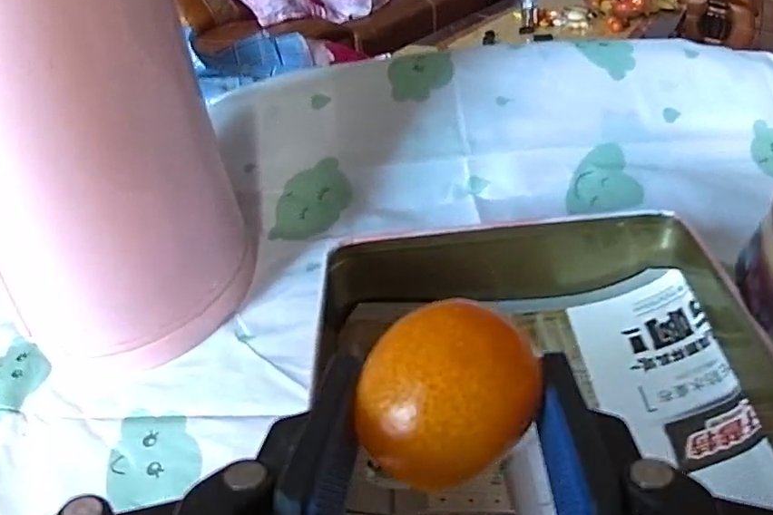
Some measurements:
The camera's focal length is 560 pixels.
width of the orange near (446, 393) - 3.8 centimetres
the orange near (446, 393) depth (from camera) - 9.6 centimetres
